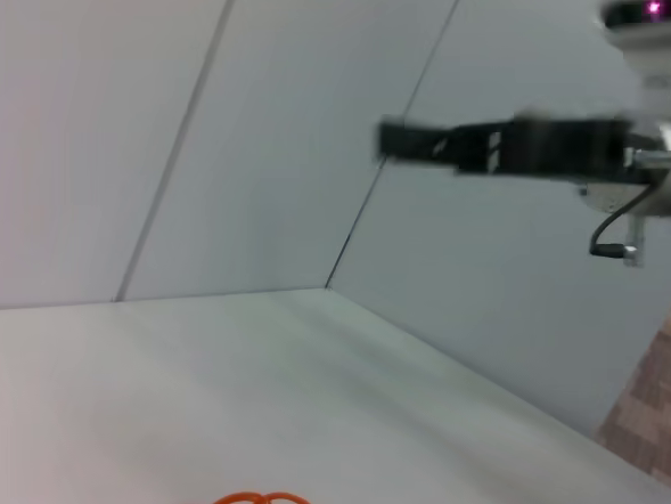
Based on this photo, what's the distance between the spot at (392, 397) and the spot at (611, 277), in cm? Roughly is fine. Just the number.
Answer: 35
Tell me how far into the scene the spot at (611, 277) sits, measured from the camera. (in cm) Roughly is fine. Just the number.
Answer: 86
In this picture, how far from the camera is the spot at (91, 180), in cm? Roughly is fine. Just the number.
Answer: 53
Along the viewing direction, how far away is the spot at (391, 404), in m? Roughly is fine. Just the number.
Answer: 0.67
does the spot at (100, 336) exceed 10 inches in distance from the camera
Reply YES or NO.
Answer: YES.
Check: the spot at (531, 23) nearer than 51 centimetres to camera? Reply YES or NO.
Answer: NO.
